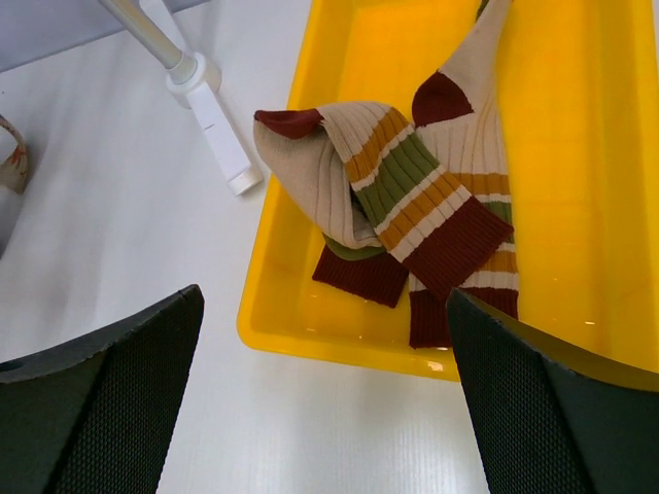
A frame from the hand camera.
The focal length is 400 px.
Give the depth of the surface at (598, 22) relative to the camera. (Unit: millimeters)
308 mm.
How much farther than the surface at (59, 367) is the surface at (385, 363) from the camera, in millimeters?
156 mm.
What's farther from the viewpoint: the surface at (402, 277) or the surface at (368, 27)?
The surface at (368, 27).
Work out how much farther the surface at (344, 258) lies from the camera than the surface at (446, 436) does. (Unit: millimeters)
53 mm.
